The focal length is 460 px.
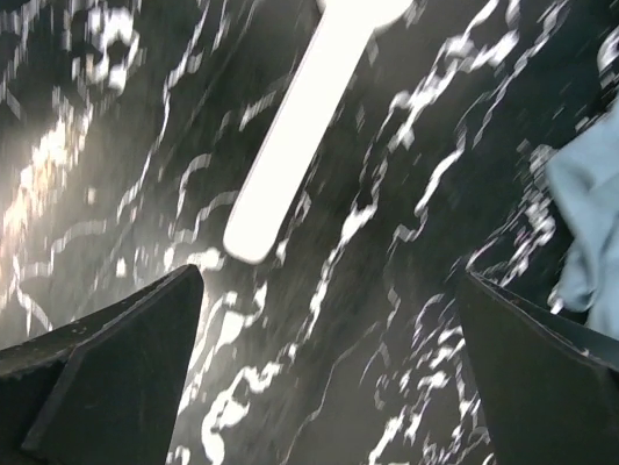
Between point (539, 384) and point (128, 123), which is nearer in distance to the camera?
point (539, 384)

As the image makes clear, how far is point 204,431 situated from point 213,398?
0.025 meters

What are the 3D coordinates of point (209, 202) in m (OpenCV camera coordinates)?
(-0.064, -0.019, 0.297)

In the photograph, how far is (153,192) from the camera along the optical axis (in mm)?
291

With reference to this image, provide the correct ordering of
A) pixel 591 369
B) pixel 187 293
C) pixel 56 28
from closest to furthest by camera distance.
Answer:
pixel 591 369 < pixel 187 293 < pixel 56 28

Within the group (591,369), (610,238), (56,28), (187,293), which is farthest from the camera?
(610,238)

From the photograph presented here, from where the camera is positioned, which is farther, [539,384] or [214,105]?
[214,105]

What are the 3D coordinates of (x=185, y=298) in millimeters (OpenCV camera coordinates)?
(-37, 19, 137)

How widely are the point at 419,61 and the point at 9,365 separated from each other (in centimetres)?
29.5

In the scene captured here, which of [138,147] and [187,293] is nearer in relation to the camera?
[187,293]

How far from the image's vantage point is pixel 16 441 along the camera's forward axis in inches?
2.61

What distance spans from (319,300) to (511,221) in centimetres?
15.4

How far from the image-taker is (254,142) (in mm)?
296

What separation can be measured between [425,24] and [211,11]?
0.462 ft

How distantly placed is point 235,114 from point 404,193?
0.414ft

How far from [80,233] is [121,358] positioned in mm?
218

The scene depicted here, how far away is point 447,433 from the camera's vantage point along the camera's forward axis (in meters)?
0.349

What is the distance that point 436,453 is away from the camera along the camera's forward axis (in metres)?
0.349

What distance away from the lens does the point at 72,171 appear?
0.282 m

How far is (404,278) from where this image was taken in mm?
325

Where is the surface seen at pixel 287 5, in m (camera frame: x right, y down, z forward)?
(-0.014, -0.145, 0.287)

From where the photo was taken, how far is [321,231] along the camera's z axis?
0.311m

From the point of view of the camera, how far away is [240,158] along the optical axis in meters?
0.296
